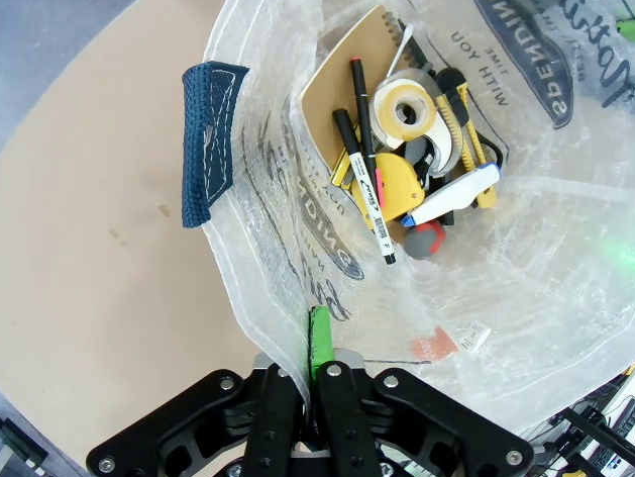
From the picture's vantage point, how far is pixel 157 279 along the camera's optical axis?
1.094 ft

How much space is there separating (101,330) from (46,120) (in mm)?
227

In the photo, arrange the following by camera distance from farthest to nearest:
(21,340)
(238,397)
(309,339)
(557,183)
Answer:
(21,340) → (557,183) → (309,339) → (238,397)

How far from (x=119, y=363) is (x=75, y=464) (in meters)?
0.189

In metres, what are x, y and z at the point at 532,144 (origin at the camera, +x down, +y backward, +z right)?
(-0.048, -0.156, 0.106)

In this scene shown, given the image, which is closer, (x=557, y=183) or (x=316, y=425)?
(x=316, y=425)

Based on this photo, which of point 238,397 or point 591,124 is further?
point 591,124

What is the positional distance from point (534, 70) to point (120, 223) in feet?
1.142

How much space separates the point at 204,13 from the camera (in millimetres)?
304

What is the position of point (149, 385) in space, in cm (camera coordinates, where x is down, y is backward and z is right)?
(15.7, -34.4, -18.3)

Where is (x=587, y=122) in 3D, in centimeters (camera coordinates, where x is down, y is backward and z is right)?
(-5.2, -12.1, 11.5)

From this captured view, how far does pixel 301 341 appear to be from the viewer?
0.365ft

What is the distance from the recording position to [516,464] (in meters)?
0.064

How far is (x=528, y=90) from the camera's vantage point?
0.448 feet

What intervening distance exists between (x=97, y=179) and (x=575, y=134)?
1.229ft

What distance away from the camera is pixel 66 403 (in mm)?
325

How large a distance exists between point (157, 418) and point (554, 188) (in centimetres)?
19.2

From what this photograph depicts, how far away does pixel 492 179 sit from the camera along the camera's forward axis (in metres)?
0.165

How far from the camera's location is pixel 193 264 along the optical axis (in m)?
0.339

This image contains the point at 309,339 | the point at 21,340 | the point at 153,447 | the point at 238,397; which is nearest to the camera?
the point at 153,447

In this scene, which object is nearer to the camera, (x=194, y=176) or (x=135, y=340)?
(x=194, y=176)

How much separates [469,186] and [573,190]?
0.054m

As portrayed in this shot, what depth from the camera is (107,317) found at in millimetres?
327
